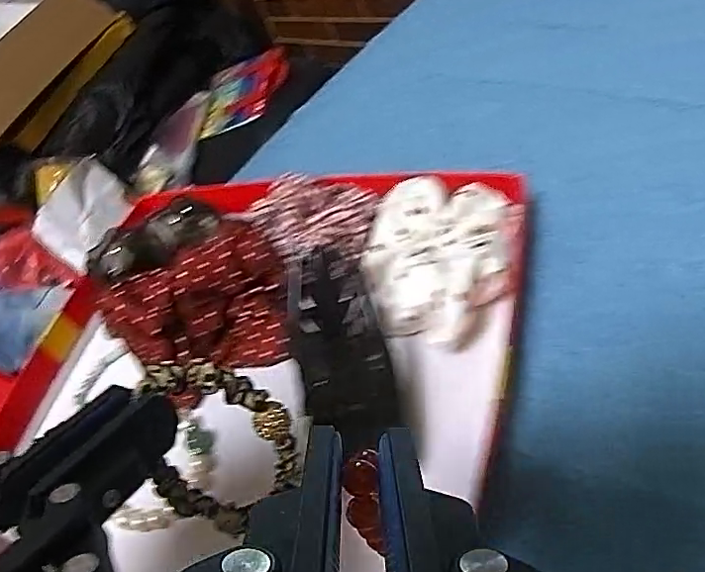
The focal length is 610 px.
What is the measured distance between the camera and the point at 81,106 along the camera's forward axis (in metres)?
0.961

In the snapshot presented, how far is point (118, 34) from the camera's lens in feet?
3.315

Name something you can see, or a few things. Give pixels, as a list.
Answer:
- red beads (358, 485)
- bracelet (223, 445)

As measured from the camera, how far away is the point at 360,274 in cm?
26.4

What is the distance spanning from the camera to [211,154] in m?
1.074

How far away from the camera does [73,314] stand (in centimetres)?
35.7

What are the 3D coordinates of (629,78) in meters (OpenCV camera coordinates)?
(0.206, -0.154, 0.401)

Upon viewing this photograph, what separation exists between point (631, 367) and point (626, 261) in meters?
0.066

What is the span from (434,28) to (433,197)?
0.327m

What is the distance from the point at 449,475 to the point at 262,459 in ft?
0.278

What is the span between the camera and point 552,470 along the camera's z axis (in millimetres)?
229

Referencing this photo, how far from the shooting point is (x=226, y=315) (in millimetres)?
297

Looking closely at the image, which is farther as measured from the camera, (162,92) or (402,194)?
(162,92)

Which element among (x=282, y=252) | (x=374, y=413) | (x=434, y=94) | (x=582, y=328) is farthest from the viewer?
(x=434, y=94)

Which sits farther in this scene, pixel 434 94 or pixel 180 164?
pixel 180 164

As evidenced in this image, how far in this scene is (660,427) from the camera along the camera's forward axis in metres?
0.224

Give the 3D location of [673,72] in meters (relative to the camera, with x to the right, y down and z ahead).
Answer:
(0.241, -0.160, 0.391)

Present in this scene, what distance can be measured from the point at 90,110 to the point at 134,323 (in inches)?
32.73
